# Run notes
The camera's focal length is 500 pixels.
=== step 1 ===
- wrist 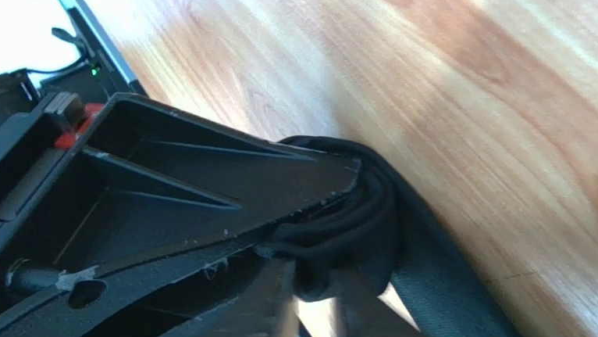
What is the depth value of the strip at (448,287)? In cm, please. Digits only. 13.5
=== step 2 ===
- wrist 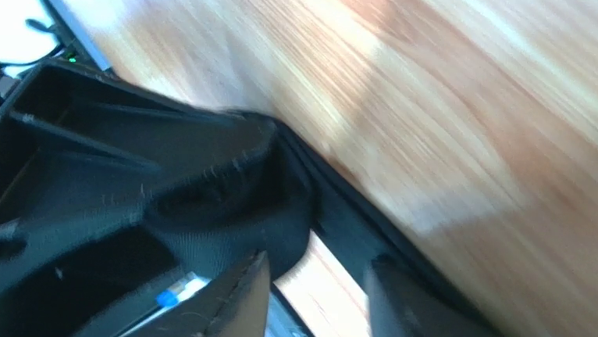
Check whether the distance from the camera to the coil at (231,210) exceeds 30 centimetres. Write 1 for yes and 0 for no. 0
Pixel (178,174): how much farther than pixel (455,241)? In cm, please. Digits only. 3.7
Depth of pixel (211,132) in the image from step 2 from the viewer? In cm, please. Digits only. 16.1
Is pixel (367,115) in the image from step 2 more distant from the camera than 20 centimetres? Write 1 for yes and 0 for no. 0
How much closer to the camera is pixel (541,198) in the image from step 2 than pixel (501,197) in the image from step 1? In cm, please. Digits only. 2.6
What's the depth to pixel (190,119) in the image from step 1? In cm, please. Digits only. 16.0
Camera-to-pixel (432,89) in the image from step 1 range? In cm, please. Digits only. 11.3
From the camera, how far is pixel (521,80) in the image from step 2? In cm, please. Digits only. 7.4
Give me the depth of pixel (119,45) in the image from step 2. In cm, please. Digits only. 35.8
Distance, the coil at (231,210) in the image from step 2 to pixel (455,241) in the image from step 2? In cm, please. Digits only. 7.0
